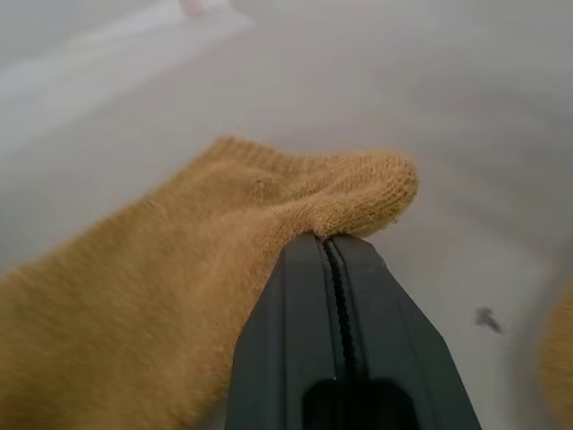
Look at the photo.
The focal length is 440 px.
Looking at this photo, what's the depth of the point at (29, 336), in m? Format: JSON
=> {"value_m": 0.105}
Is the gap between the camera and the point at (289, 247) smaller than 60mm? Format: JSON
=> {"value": false}
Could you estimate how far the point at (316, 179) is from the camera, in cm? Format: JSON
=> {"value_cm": 13.7}
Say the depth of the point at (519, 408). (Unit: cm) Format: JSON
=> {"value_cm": 11.9}
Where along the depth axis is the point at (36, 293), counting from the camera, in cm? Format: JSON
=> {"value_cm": 11.3}
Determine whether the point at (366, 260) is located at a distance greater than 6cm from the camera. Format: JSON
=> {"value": true}
